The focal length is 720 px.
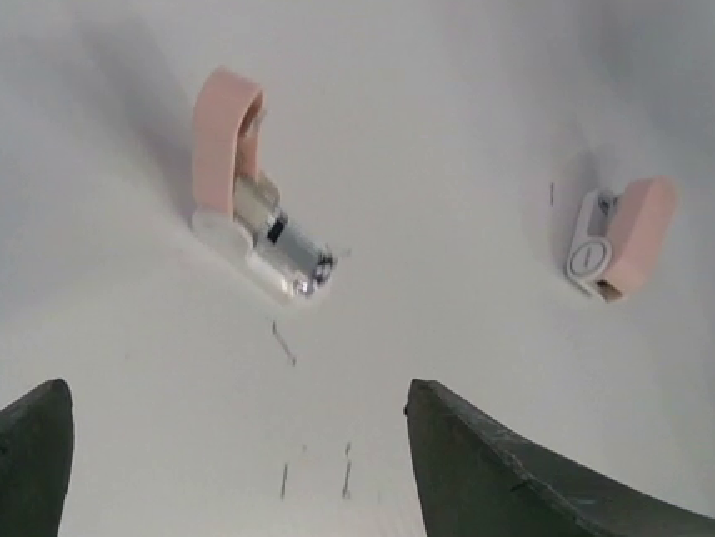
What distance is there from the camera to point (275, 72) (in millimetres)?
314

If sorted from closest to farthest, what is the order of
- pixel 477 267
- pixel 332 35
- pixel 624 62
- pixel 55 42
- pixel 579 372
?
pixel 55 42
pixel 332 35
pixel 477 267
pixel 579 372
pixel 624 62

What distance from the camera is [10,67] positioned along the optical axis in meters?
0.24

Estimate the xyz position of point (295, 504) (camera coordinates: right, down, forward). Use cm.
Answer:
(-2.5, 9.4, 28.0)

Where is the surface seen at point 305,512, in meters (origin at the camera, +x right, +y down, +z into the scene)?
(-0.021, 0.098, 0.282)

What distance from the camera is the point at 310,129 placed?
1.049 ft

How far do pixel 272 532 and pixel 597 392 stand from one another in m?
0.21

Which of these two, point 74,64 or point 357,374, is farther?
point 357,374

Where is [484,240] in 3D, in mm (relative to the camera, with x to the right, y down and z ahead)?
(61, -13, 371)

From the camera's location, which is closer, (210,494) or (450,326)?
(210,494)

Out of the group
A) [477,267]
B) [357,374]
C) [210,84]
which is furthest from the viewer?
[477,267]

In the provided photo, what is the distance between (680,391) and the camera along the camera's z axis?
1.473 ft

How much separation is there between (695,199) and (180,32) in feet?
1.16

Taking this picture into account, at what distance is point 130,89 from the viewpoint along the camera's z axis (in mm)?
271

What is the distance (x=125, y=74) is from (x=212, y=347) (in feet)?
0.36

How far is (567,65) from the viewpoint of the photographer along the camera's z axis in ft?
1.44

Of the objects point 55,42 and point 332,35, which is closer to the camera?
point 55,42

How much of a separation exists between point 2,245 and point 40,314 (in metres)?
0.03

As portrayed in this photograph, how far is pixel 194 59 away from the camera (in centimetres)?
29.0

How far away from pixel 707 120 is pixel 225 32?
35.9 cm

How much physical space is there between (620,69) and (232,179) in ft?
1.05

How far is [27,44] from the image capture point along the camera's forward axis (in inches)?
9.82

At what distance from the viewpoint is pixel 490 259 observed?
1.221 ft
